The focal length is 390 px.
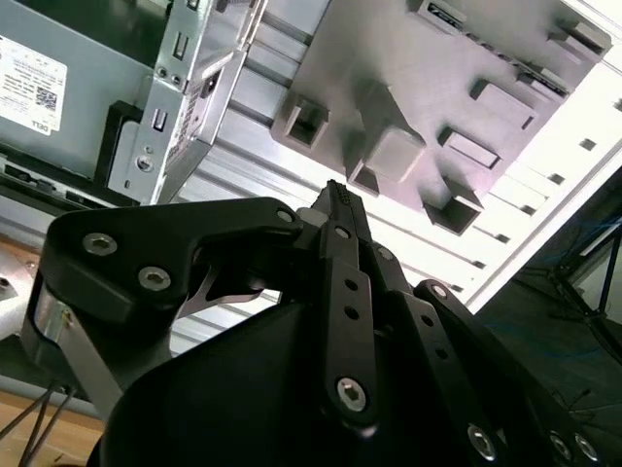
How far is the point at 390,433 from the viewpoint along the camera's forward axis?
0.07 meters

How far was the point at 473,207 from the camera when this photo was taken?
0.35m

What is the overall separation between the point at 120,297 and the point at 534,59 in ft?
1.20

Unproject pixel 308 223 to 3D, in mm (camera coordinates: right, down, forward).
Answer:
(0, -2, 134)

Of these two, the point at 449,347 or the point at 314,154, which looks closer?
the point at 449,347

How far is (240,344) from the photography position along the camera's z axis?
0.241 feet

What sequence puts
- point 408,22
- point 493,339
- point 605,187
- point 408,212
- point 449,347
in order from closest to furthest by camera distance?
point 449,347 < point 493,339 < point 408,22 < point 408,212 < point 605,187

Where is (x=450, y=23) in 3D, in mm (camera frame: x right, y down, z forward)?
(105, -154, 285)

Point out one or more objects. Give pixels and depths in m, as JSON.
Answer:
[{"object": "plate", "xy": [418, 68], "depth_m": 0.323}]

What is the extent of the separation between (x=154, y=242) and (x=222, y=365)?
3.2 centimetres

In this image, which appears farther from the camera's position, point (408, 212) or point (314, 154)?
point (408, 212)

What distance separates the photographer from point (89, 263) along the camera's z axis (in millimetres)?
71

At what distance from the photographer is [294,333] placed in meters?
0.08

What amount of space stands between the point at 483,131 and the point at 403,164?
0.560ft

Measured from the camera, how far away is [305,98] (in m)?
0.34

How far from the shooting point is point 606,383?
1.77 meters

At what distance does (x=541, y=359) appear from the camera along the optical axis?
168.2cm

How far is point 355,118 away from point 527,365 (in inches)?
70.33
